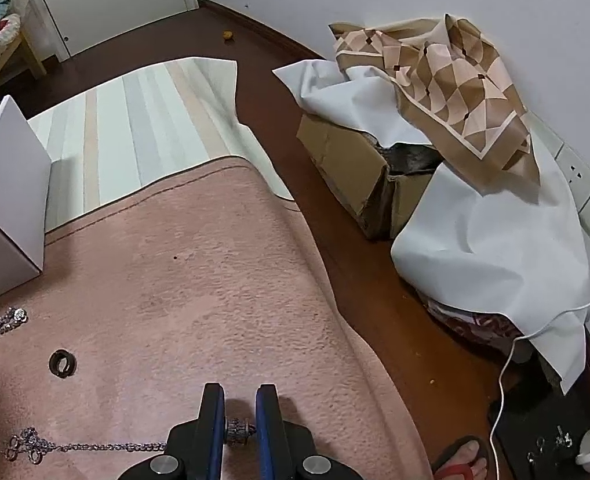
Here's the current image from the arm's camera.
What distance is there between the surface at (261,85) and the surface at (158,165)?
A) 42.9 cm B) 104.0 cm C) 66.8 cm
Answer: B)
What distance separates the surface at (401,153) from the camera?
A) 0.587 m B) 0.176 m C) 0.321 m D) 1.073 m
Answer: A)
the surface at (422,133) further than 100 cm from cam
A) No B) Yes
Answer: A)
